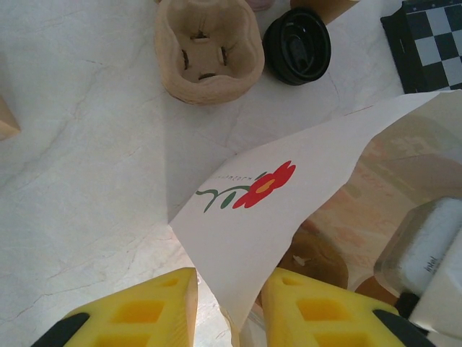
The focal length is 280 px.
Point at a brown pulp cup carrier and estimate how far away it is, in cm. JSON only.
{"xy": [209, 48], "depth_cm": 31.7}
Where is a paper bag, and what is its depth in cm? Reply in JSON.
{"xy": [234, 228], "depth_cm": 13.5}
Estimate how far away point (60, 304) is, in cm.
29.4
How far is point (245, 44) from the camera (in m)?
0.294
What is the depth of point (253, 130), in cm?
37.3
